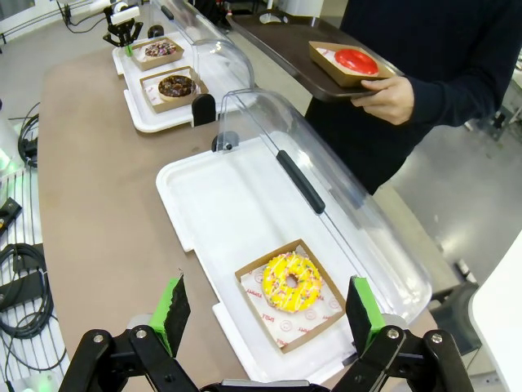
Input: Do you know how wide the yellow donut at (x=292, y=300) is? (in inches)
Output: Around 3.7 inches.
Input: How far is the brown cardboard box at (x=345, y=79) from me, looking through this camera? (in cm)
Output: Around 40.3 centimeters.
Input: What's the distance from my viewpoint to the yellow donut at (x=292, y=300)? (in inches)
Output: Around 16.8 inches.
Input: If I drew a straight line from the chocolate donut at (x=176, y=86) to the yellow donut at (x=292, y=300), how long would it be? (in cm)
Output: Around 56.0 centimeters.
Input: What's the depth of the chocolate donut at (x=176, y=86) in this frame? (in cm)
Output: Around 67.0 centimeters.
